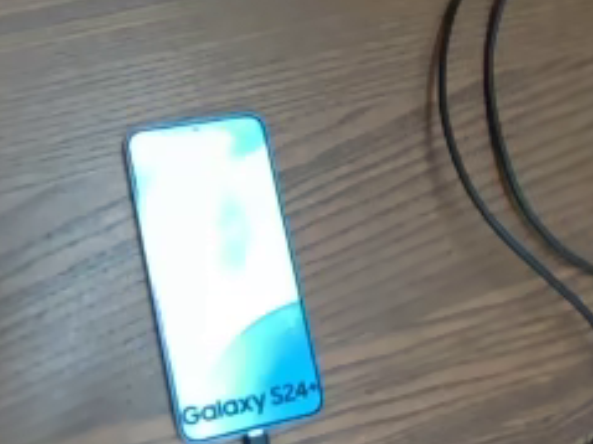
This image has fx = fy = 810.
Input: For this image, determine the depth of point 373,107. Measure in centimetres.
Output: About 45.9 cm
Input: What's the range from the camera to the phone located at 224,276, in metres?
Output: About 0.407 m
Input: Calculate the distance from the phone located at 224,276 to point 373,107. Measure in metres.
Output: About 0.132 m
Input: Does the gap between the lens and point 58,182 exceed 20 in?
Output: Nope
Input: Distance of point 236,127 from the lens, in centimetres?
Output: About 42.0 cm
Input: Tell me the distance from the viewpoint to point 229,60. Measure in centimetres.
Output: About 43.5 cm
